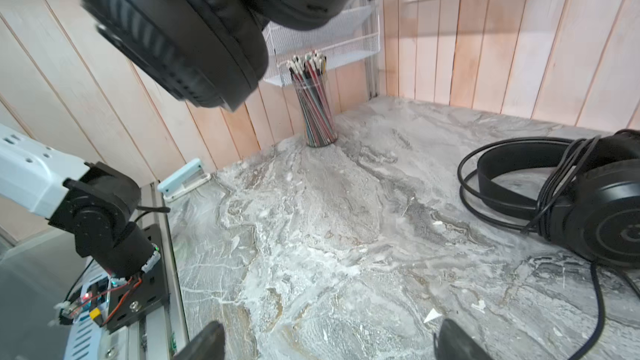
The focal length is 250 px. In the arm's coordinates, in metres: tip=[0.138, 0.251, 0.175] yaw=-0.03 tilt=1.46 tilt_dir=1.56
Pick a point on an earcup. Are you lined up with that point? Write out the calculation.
Earcup: at (188, 50)
Where the gripper would land if lowered vertically: below the image
Gap right in the image ≈ -0.045 m
Gap up in the image ≈ 0.078 m
Image right, in the arm's axes = (cos(yaw), sin(yaw)) = (cos(-0.03), sin(-0.03)) = (1.000, -0.030)
Image up, in the arm's axes = (-sin(yaw), cos(yaw)) = (0.030, 1.000)
Move = gap right * image right + gap up * image up = -0.045 * (1.000, -0.030) + 0.078 * (0.030, 1.000) = (-0.043, 0.079) m
New position = tip + move = (0.138, 0.251) + (-0.043, 0.079) = (0.095, 0.330) m
Length of the move = sqrt((-0.043)^2 + 0.079^2) = 0.090 m
Lined up (within 0.02 m)? 0.090 >= 0.02, so no
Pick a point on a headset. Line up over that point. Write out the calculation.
Headset: at (618, 206)
Where the gripper would land if lowered vertically: below the image
Gap right in the image ≈ 0.246 m
Gap up in the image ≈ 0.124 m
Image right, in the arm's axes = (cos(yaw), sin(yaw)) = (cos(-0.03), sin(-0.03)) = (1.000, -0.030)
Image up, in the arm's axes = (-sin(yaw), cos(yaw)) = (0.030, 1.000)
Move = gap right * image right + gap up * image up = 0.246 * (1.000, -0.030) + 0.124 * (0.030, 1.000) = (0.250, 0.117) m
New position = tip + move = (0.138, 0.251) + (0.250, 0.117) = (0.388, 0.368) m
Length of the move = sqrt(0.250^2 + 0.117^2) = 0.276 m
Lined up already (within 0.02 m)? 0.276 >= 0.02, so no
